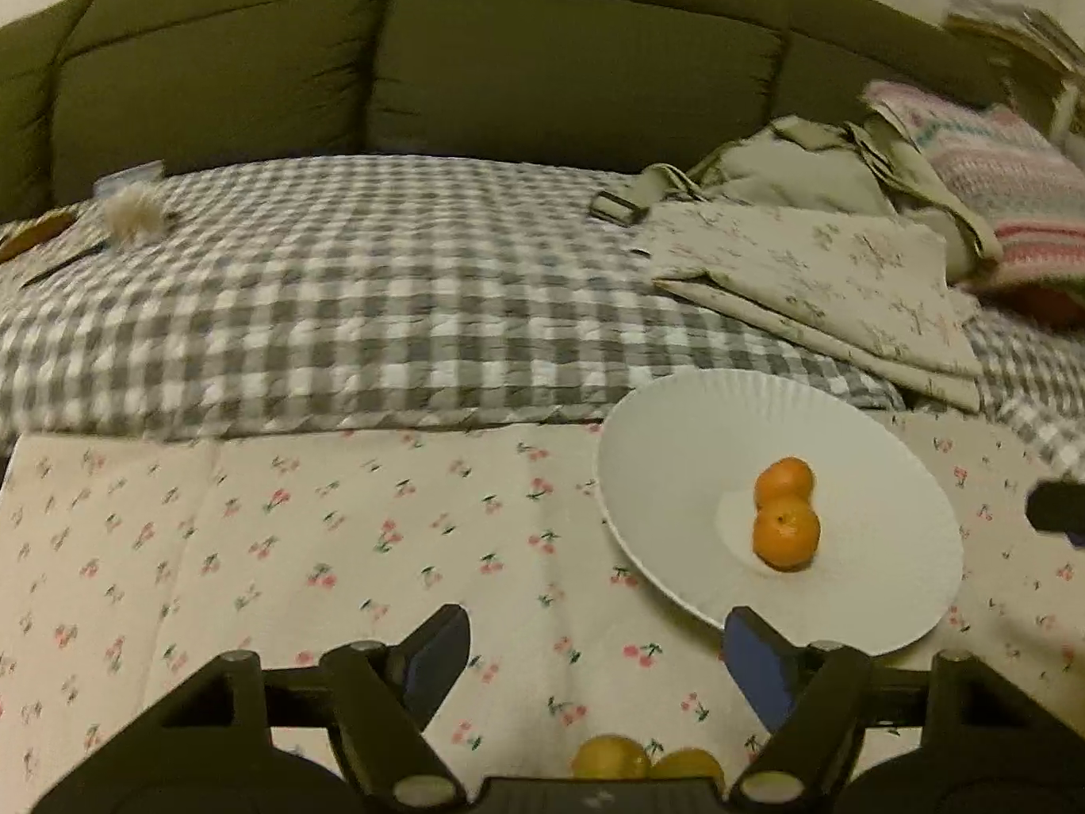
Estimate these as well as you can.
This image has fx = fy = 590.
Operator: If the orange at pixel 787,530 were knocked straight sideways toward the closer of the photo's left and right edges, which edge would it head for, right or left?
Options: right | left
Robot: right
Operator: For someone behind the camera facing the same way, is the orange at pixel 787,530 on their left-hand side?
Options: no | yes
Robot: no
